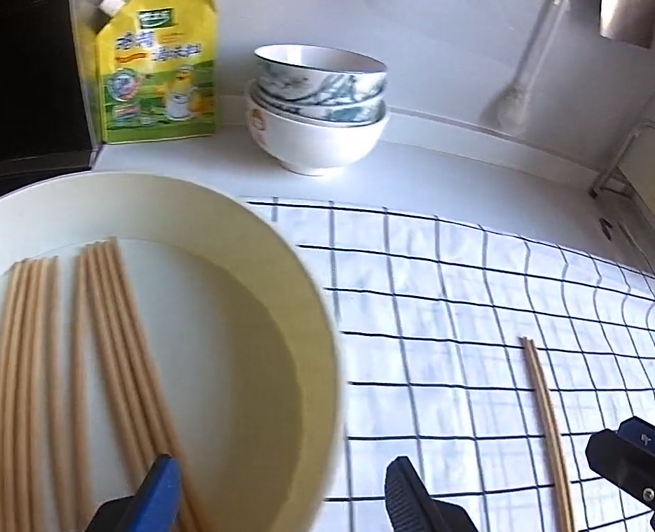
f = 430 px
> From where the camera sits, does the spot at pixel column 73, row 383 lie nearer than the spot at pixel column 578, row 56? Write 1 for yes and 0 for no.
1
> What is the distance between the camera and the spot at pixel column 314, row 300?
22.2 cm.
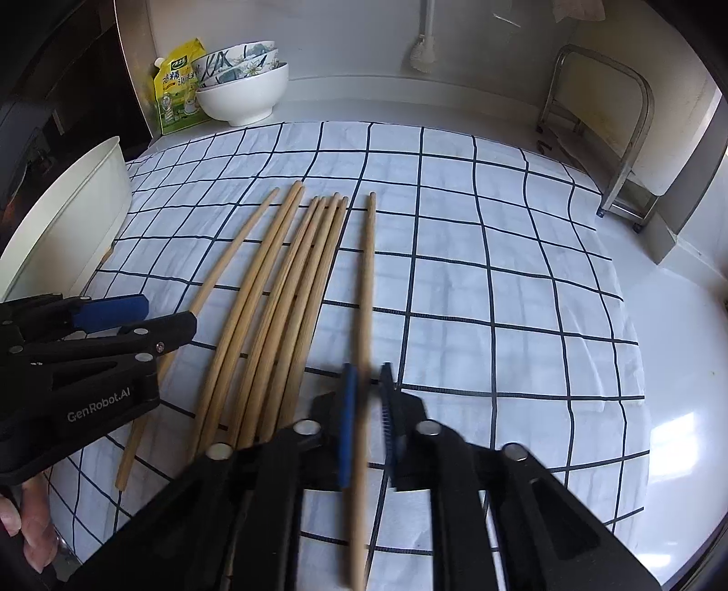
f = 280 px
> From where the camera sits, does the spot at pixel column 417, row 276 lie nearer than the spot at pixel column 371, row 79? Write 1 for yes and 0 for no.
1
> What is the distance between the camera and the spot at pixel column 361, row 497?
10.0 cm.
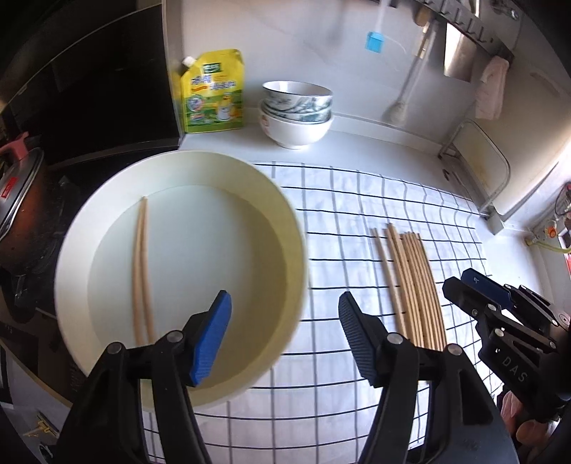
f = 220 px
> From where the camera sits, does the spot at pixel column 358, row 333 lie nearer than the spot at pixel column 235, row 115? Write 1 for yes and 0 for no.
1
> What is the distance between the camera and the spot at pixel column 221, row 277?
23.0 cm.
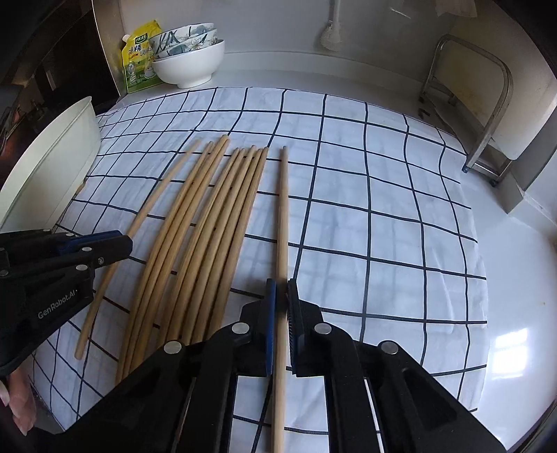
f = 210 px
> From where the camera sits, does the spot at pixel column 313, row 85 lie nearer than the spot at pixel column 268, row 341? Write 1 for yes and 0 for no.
0
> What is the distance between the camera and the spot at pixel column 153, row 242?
14.5 cm.
